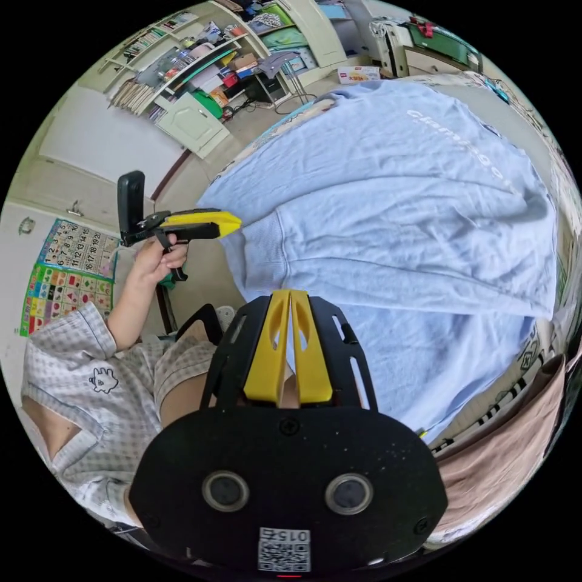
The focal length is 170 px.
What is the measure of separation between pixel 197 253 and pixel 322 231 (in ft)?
4.50

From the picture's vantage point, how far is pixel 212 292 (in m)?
1.20

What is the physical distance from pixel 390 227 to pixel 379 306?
0.12 metres

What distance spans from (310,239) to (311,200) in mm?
72

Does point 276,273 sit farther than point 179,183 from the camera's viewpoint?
No

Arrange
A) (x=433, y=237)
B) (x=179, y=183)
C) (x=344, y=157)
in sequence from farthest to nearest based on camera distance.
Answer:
(x=179, y=183), (x=344, y=157), (x=433, y=237)

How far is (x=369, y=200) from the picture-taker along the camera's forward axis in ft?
0.76

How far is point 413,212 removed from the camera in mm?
204

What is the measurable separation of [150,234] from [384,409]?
43.5 centimetres

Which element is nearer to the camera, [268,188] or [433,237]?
[433,237]

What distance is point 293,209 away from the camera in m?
0.27

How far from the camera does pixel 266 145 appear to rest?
0.34m

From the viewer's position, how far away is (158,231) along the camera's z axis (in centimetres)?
19.6

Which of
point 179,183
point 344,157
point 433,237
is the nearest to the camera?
point 433,237

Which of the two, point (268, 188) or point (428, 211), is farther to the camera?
point (268, 188)

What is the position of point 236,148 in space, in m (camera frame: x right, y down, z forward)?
(-0.510, -1.415, 1.257)

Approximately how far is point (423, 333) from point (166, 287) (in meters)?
1.86

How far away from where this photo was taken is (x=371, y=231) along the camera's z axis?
0.735 ft

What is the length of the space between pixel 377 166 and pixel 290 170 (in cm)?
17.5

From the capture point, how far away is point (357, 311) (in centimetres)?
22.8

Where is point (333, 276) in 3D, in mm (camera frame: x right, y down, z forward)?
(63, -25, 236)

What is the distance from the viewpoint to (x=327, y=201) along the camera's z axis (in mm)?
251

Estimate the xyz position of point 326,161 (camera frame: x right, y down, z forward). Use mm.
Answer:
(75, -263, 274)
